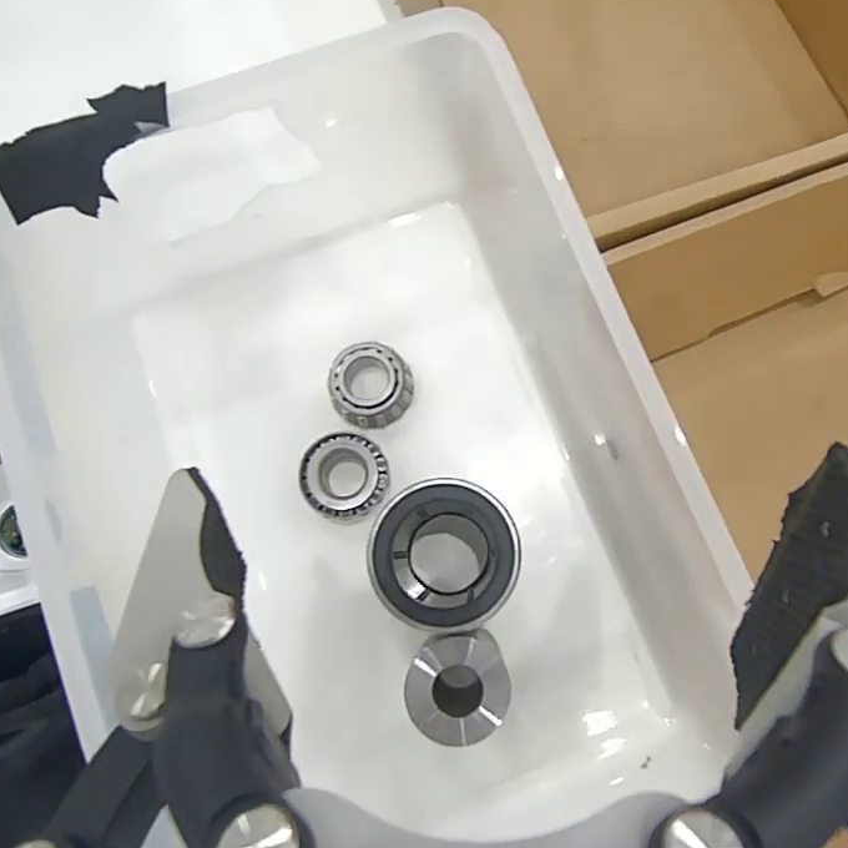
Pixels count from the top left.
How wide is the large round metal bearing at column 442, row 550 from the gripper's point of view? [cm]
Answer:
~5.0 cm
What depth would a depth sensor at the camera report for the large round metal bearing at column 442, row 550? [cm]
Answer:
~21.3 cm
